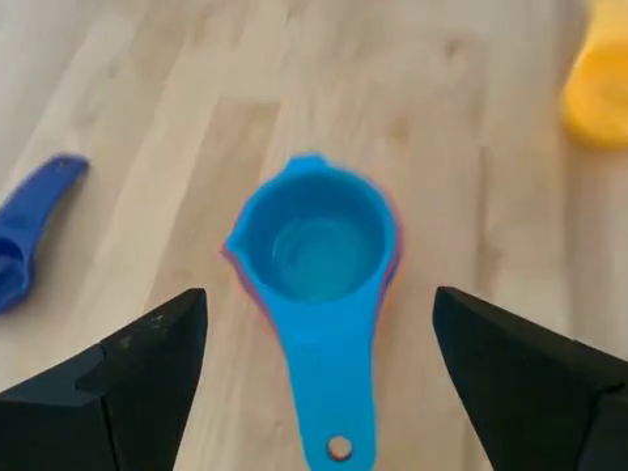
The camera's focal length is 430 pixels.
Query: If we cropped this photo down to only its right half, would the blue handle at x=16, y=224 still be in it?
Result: no
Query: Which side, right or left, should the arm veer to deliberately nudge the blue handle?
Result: left
